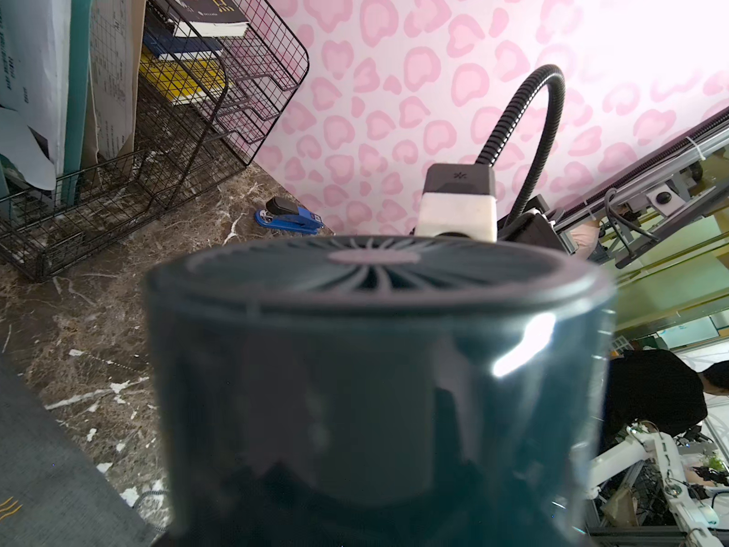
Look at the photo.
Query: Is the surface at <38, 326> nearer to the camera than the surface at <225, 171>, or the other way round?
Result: the surface at <38, 326>
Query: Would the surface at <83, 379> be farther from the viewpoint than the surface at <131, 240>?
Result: no
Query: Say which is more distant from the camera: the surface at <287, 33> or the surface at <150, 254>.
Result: the surface at <287, 33>
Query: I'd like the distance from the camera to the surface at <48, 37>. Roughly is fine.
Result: 226 mm
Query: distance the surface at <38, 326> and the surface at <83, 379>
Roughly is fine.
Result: 70 mm
